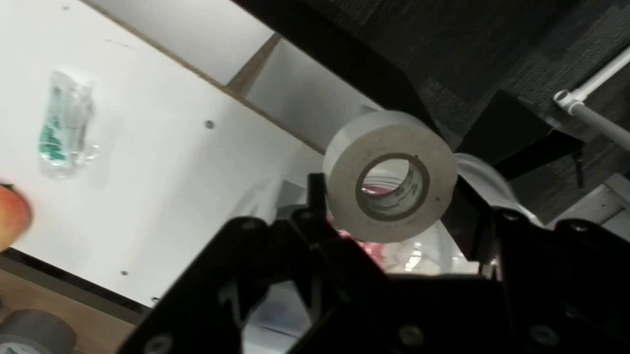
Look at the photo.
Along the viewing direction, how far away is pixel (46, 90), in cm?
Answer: 30.8 cm
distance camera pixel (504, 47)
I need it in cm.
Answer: 100.8 cm
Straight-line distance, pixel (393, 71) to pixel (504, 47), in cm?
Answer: 33.5 cm
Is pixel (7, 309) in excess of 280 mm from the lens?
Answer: yes
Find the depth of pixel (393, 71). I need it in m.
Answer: 0.954 m
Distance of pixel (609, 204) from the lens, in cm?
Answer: 122.5 cm
